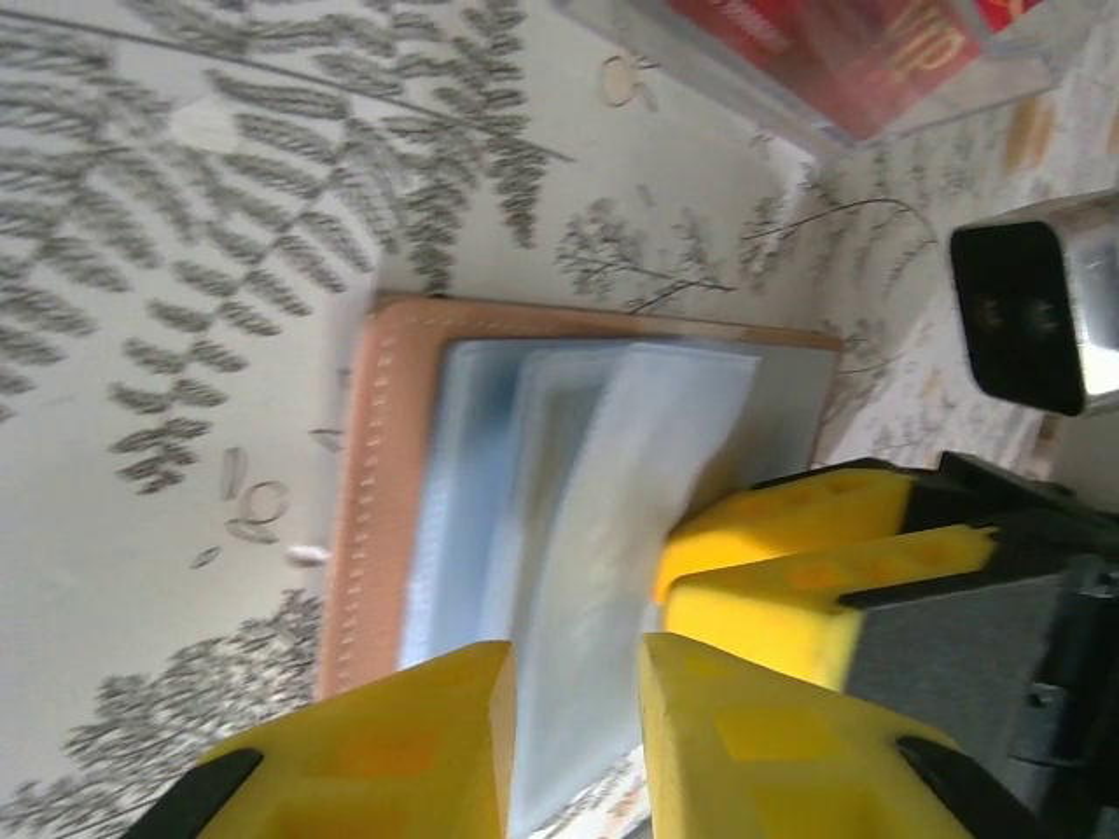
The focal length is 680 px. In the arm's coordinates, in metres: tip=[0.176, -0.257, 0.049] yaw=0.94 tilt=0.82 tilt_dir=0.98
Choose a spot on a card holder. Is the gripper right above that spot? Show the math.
Card holder: pixel (376, 507)
Spot straight below the gripper: (434, 572)
Offset right in the picture ≈ -0.008 m
Offset up in the picture ≈ 0.015 m
Picture right, in the arm's axes = (cos(yaw), sin(yaw)) = (cos(0.94), sin(0.94)) = (0.590, 0.808)
Picture up, in the arm's axes = (-sin(yaw), cos(yaw)) = (-0.808, 0.590)
Move = offset right * picture right + offset up * picture up = -0.008 * (0.590, 0.808) + 0.015 * (-0.808, 0.590) = (-0.017, 0.002) m
New position = tip + move = (0.176, -0.257) + (-0.017, 0.002) = (0.159, -0.255) m
Length of the move = sqrt((-0.017)^2 + 0.002^2) = 0.017 m
Lined up (within 0.02 m)? 0.017 < 0.02, so yes
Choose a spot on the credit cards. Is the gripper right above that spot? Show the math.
Credit cards: pixel (822, 44)
Spot straight below the gripper: (434, 572)
Offset right in the picture ≈ 0.085 m
Offset up in the picture ≈ 0.081 m
Picture right, in the arm's axes = (cos(yaw), sin(yaw)) = (cos(0.94), sin(0.94)) = (0.590, 0.808)
Picture up, in the arm's axes = (-sin(yaw), cos(yaw)) = (-0.808, 0.590)
Move = offset right * picture right + offset up * picture up = 0.085 * (0.590, 0.808) + 0.081 * (-0.808, 0.590) = (-0.015, 0.116) m
New position = tip + move = (0.176, -0.257) + (-0.015, 0.116) = (0.161, -0.141) m
Length of the move = sqrt((-0.015)^2 + 0.116^2) = 0.117 m
Lined up (within 0.02 m)? 0.117 >= 0.02, so no
